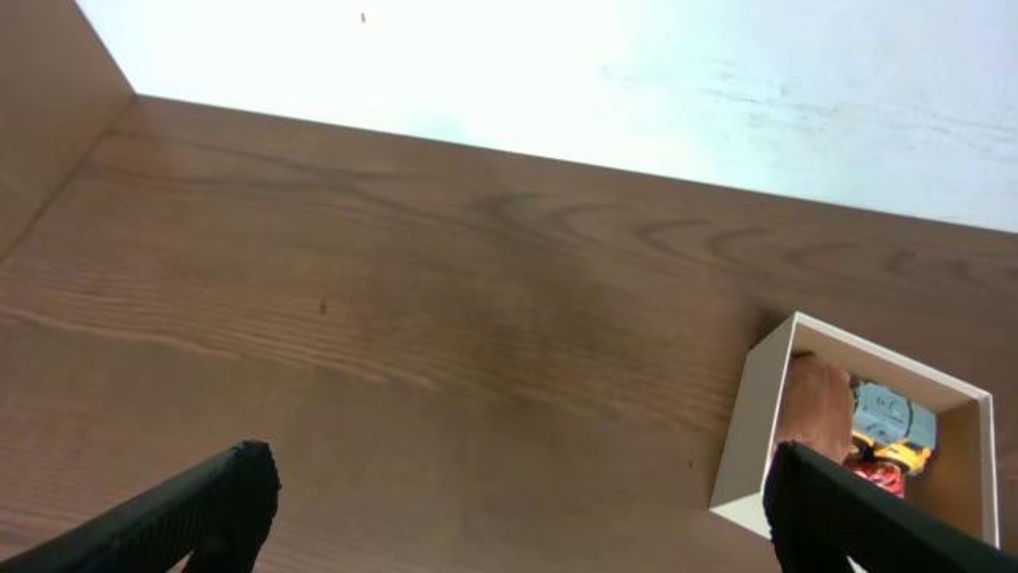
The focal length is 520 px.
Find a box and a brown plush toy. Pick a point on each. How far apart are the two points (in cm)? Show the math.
Box: at (951, 492), depth: about 45.8 cm
Brown plush toy: at (818, 403), depth: about 47.1 cm
Offset in the image plane: about 13.6 cm
Depth offset = 47.1 - 45.8 = 1.3 cm
Total distance = sqrt(offset in the image plane^2 + depth offset^2) = sqrt(13.6^2 + 1.3^2) = 13.7 cm
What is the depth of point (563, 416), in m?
0.536
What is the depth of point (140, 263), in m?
0.587
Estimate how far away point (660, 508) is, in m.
0.496
